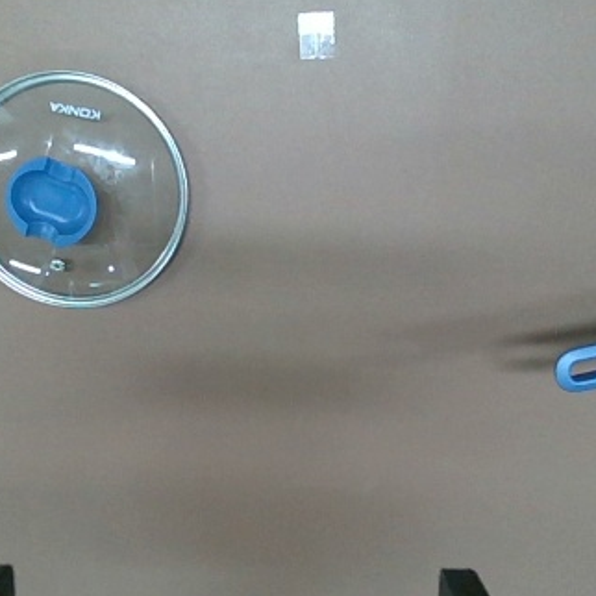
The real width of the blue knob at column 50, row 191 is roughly 2.5 in.
